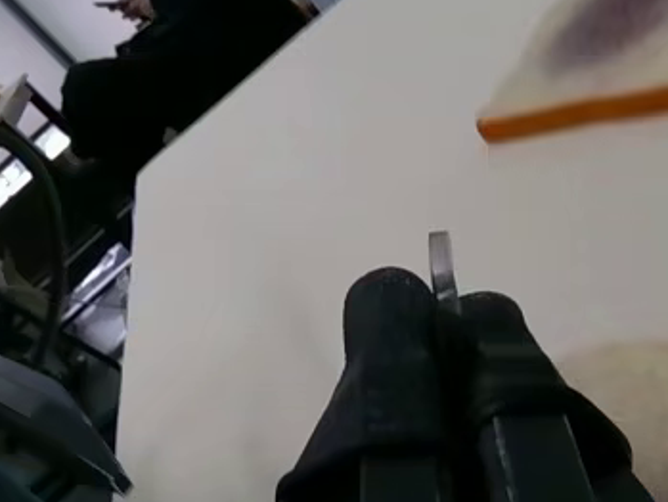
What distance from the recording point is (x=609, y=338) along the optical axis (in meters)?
0.215

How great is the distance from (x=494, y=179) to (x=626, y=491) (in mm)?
256

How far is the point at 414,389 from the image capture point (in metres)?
0.072

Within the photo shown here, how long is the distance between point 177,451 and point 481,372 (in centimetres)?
27.8

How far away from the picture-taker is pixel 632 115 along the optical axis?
280 millimetres

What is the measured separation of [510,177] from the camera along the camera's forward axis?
0.307m

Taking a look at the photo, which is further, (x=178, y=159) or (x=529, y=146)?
(x=178, y=159)

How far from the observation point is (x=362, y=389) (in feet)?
0.236

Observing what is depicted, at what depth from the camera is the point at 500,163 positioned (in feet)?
1.044

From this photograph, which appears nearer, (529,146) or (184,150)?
(529,146)

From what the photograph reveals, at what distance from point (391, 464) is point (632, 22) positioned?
0.292 meters

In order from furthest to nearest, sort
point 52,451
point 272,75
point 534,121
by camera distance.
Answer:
point 272,75 > point 534,121 > point 52,451

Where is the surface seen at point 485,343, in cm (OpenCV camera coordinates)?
(1.6, 1.0, 8.0)

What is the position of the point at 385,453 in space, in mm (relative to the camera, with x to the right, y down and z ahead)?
(4, 17, 64)

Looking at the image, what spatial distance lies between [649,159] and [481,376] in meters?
0.212

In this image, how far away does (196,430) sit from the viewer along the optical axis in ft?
1.082

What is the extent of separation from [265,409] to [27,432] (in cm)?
12.5

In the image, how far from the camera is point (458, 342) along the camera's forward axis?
84mm

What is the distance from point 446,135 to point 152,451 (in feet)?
0.664

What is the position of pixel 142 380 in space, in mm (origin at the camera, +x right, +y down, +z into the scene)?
(-101, 69, 402)

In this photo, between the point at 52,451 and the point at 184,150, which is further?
the point at 184,150

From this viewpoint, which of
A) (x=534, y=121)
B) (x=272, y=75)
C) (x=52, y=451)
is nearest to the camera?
(x=52, y=451)

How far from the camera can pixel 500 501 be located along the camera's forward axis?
0.198 ft
